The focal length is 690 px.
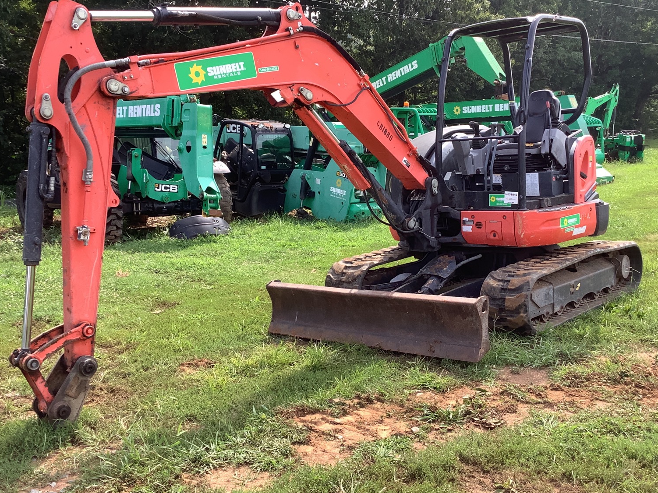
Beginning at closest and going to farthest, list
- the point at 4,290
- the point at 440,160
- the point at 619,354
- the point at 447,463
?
the point at 447,463 < the point at 619,354 < the point at 440,160 < the point at 4,290

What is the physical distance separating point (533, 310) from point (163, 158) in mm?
8519

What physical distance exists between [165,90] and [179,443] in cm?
217

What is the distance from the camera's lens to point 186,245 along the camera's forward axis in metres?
10.6

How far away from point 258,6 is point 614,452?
74.1 feet

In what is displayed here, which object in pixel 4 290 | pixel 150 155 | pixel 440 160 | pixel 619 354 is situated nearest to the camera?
pixel 619 354

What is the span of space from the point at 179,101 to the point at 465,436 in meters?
8.98

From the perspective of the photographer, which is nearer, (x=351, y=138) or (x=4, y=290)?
(x=4, y=290)

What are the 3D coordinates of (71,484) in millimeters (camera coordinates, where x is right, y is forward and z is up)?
(-1357, 3712, -1255)

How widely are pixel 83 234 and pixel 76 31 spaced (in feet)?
3.88

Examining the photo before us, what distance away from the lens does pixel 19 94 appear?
2165cm

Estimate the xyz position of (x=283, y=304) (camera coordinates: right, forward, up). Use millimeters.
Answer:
(-405, 6187, -512)

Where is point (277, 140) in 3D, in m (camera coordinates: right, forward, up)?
(-1.05, 14.29, 2.17)

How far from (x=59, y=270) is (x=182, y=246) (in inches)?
80.4

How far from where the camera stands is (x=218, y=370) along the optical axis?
5.27 metres

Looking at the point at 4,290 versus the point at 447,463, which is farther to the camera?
the point at 4,290

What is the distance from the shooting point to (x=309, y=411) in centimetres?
453

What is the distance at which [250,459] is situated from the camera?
3893mm

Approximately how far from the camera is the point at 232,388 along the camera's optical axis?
490 cm

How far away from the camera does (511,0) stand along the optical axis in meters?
32.9

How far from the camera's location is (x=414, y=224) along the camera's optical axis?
20.9ft

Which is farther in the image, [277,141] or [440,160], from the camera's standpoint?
[277,141]

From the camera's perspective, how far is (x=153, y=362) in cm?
551
